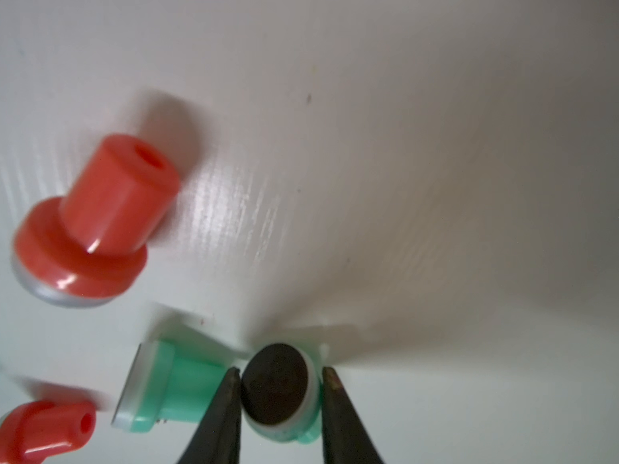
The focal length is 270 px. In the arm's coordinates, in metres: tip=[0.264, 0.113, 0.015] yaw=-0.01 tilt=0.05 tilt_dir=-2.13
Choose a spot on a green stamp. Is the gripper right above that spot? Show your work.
Green stamp: pixel (277, 389)
Going straight down, the gripper lands at: (283, 386)
Gap right in the image ≈ -0.001 m
Gap up in the image ≈ 0.006 m
Image right, in the arm's axes = (cos(yaw), sin(yaw)) = (cos(-0.01), sin(-0.01)) = (1.000, -0.010)
Image up, in the arm's axes = (-sin(yaw), cos(yaw)) = (0.010, 1.000)
Move = gap right × image right + gap up × image up = -0.001 × (1.000, -0.010) + 0.006 × (0.010, 1.000) = (-0.001, 0.006) m
Target = tip + move = (0.264, 0.113) + (-0.001, 0.006) = (0.263, 0.119) m
Distance to move = √((-0.001)² + 0.006²) = 0.006 m
Lined up (within 0.02 m)? 0.006 < 0.02, so yes
